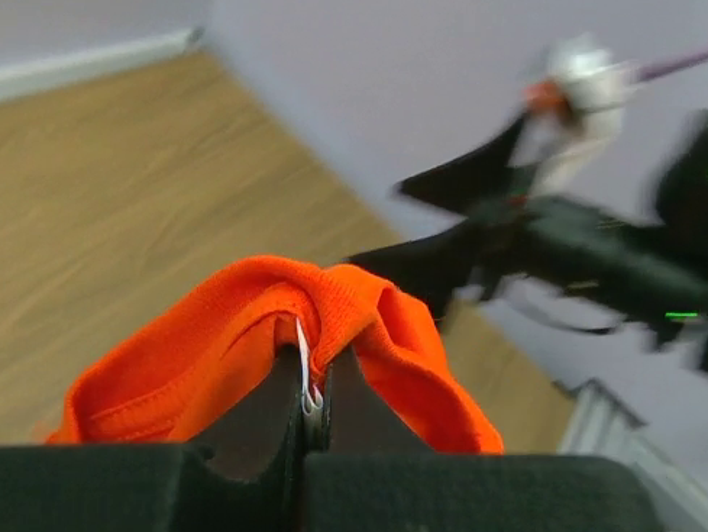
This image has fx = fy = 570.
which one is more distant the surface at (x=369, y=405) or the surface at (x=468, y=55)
the surface at (x=468, y=55)
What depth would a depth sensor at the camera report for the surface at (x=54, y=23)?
634 mm
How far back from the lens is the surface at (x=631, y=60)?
575 mm
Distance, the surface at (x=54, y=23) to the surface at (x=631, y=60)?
625 mm
